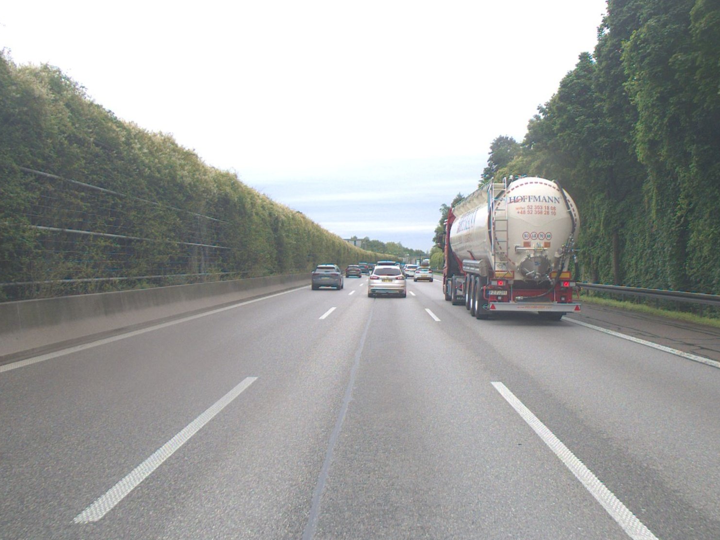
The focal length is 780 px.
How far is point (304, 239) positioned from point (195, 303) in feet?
114

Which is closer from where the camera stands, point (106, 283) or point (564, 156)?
point (106, 283)

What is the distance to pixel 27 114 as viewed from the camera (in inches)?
557

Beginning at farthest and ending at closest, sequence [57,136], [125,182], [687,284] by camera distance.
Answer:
1. [687,284]
2. [125,182]
3. [57,136]

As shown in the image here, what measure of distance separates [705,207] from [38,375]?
2363cm

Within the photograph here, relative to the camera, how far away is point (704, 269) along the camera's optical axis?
988 inches

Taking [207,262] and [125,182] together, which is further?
[207,262]

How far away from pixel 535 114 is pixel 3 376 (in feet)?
117

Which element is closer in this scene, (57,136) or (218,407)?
(218,407)

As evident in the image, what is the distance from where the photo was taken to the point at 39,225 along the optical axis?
15.5 metres

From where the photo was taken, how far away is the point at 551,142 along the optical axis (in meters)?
39.1

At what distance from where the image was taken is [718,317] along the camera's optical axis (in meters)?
22.5

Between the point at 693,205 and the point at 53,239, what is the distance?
72.7 ft

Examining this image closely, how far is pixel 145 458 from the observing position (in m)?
6.29

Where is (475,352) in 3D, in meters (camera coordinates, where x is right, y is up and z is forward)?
(2.05, -1.39, 13.83)

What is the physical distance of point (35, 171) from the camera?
47.1ft

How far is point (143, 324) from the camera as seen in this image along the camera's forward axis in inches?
731

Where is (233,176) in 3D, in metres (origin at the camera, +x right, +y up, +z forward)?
(-5.30, 3.76, 33.13)

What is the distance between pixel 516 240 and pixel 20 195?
11.1 metres

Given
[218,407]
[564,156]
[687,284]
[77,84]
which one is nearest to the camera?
[218,407]

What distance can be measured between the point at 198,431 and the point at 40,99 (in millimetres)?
8734

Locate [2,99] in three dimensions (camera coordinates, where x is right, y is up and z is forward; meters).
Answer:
(-5.73, 2.61, 12.88)

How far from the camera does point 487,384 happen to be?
10.1 m
